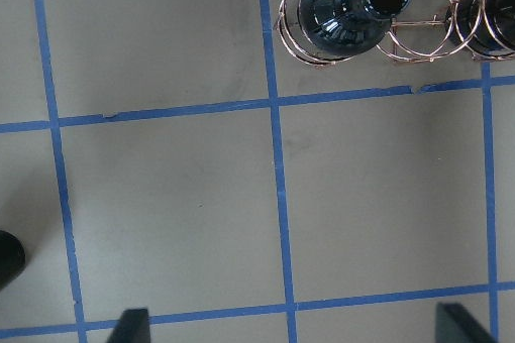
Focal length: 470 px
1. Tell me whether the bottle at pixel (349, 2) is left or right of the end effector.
Right
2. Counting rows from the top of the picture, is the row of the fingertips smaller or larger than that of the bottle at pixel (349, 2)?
Larger
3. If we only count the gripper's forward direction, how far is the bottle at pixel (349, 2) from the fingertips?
Approx. 16.2 centimetres
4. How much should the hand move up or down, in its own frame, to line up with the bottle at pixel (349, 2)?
13.3 centimetres up
